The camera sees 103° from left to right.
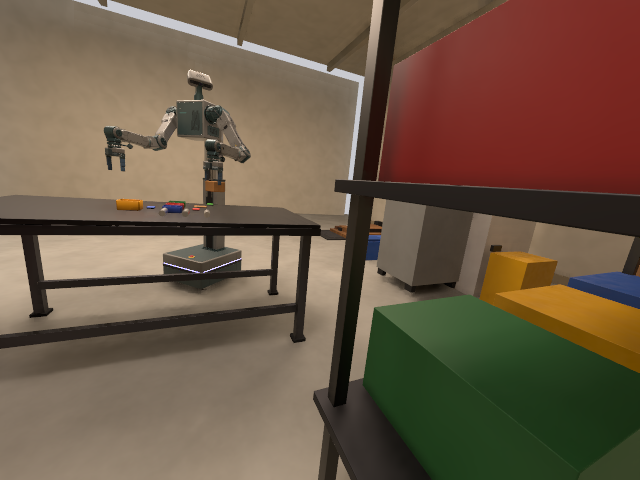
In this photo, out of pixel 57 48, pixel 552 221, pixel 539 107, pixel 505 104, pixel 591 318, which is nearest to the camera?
pixel 552 221

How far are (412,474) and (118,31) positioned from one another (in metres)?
8.13

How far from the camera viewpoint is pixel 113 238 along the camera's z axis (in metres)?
3.40

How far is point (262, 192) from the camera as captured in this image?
286.66 inches

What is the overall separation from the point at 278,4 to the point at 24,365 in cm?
579.3

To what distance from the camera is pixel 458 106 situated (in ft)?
1.40

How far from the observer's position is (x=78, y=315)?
164.0 cm

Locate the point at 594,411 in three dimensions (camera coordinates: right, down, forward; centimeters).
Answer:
(45.6, 28.5, 42.4)

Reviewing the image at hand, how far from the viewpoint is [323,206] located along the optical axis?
8.13 meters

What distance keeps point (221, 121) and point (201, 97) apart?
1.102 feet

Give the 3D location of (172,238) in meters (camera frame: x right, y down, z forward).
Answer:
(-2.122, -0.022, 3.675)

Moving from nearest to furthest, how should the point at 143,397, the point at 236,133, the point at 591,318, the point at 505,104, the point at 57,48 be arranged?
the point at 505,104
the point at 591,318
the point at 143,397
the point at 236,133
the point at 57,48

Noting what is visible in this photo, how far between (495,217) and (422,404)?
2.38 m

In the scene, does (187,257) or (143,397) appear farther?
(187,257)

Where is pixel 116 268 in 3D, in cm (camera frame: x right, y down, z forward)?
(-193.9, 27.2, 243.5)

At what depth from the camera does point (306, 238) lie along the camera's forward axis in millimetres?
1448

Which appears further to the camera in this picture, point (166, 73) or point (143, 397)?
point (166, 73)

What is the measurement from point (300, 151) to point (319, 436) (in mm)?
7271

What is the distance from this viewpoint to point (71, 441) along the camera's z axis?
903 mm

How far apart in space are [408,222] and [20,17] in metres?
7.94

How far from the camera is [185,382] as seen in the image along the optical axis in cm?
119.9

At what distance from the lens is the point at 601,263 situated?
287.7 centimetres

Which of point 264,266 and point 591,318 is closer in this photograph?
point 591,318
